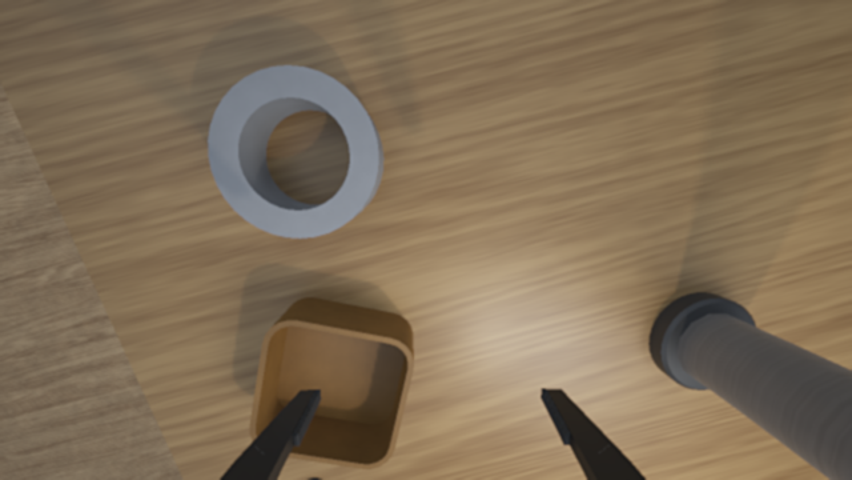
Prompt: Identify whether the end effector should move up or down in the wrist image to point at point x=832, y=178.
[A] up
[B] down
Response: [A] up

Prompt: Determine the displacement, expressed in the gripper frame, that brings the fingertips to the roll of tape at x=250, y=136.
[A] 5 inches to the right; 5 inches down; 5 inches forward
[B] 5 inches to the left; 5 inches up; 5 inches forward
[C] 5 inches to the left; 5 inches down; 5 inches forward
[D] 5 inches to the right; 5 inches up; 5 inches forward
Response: [B] 5 inches to the left; 5 inches up; 5 inches forward

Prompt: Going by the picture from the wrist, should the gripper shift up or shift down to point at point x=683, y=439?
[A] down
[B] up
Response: [A] down

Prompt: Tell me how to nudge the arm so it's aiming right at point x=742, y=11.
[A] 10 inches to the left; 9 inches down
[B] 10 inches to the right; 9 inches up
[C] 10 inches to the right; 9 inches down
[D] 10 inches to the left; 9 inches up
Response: [B] 10 inches to the right; 9 inches up

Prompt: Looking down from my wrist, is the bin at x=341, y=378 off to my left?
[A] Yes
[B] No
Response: [A] Yes

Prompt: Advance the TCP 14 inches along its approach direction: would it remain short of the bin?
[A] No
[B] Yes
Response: [A] No

